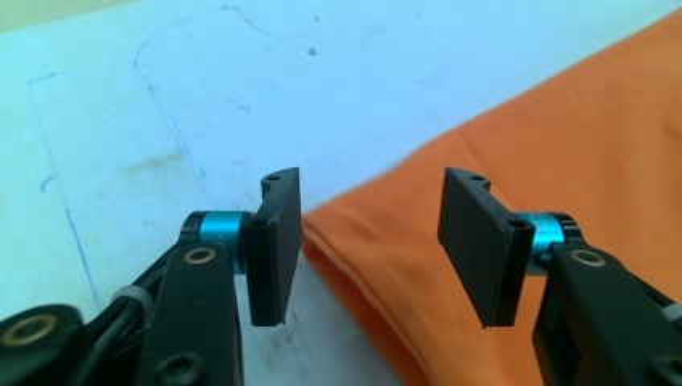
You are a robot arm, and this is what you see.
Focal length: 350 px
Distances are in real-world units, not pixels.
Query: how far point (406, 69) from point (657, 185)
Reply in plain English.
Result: Measured in 3D, the distance from point (406, 69) to point (657, 185) is 14.4 cm.
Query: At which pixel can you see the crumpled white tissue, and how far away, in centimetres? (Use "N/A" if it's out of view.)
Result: N/A
